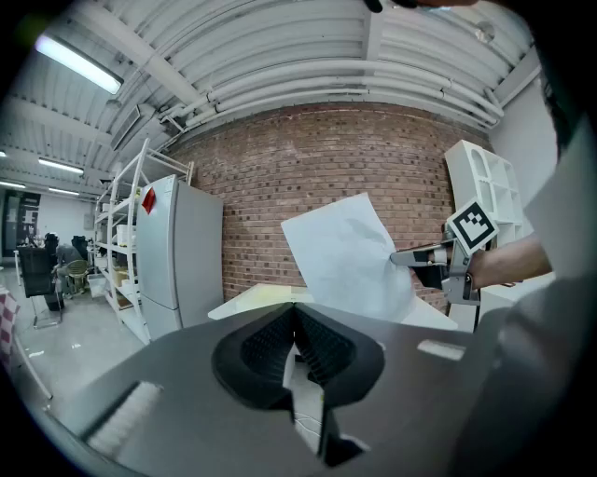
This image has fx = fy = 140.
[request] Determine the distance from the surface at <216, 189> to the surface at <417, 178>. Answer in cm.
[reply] Estimated: 194.1 cm.
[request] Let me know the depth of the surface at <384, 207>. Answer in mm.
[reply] Looks like 1026 mm.
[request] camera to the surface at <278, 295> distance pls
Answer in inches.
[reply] It's 35.6 in away.
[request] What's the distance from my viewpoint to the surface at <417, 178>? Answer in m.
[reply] I'd say 0.973 m.
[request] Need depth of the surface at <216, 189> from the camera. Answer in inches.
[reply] The camera is 51.8 in from the surface at <216, 189>.
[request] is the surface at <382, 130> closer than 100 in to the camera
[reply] Yes.
